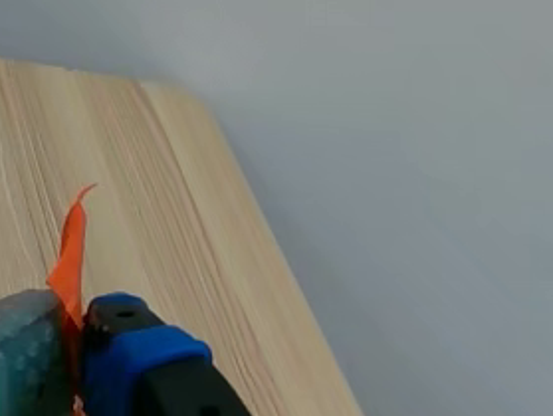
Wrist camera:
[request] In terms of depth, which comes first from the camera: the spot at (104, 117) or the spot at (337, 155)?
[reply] Closer: the spot at (104, 117)
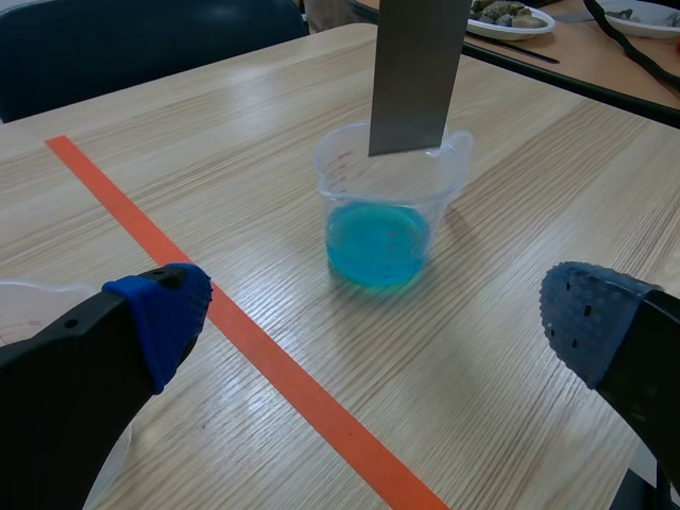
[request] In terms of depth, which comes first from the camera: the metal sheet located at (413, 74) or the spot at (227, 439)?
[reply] Closer: the spot at (227, 439)
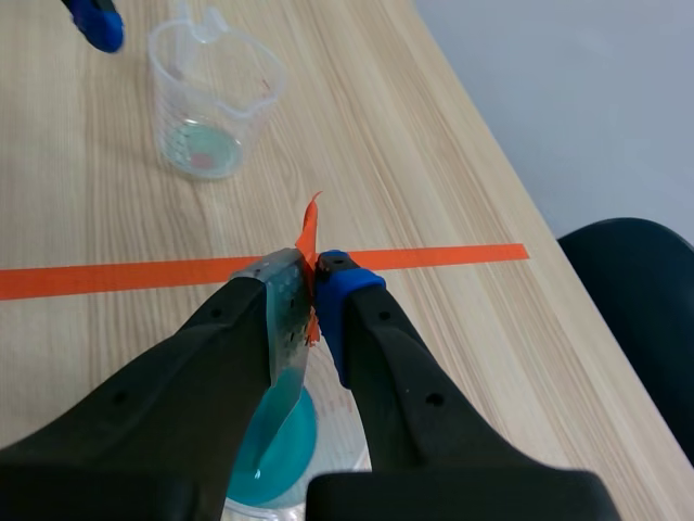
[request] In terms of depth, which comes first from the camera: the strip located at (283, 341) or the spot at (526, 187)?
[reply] Closer: the strip located at (283, 341)
